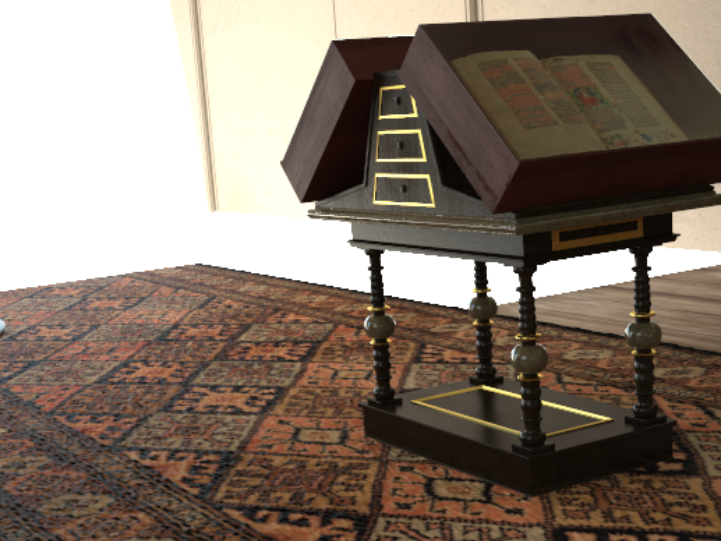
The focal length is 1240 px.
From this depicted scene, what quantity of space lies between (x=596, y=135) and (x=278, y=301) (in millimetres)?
6250

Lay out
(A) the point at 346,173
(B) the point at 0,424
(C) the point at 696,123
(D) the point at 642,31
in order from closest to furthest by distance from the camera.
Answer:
(C) the point at 696,123 < (D) the point at 642,31 < (A) the point at 346,173 < (B) the point at 0,424

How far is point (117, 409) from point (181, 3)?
1557 cm

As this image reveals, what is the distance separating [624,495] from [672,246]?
7889mm

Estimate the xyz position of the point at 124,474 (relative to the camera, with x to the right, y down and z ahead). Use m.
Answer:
(-1.13, 0.98, 5.85)

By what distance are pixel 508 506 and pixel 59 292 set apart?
332 inches

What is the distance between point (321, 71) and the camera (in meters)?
5.72

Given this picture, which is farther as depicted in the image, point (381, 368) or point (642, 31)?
point (381, 368)

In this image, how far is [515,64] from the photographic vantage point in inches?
198

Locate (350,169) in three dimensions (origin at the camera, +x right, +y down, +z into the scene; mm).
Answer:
(-49, -485, 6011)

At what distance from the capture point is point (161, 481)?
568 cm

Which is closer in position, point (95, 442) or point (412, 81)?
point (412, 81)

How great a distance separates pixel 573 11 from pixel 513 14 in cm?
101

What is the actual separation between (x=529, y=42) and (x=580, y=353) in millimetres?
3118

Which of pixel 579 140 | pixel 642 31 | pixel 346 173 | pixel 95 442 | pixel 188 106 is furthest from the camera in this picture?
pixel 188 106

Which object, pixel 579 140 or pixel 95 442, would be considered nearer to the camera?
pixel 579 140

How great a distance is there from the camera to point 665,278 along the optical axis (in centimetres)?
1076

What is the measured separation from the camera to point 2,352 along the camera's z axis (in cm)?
937

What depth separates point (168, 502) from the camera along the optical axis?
5.35 metres

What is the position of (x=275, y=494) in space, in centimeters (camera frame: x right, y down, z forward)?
(-37, 99, 539)

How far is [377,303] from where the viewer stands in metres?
6.09

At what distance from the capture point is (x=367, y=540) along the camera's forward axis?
4734mm

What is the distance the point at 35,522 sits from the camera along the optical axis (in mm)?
5223
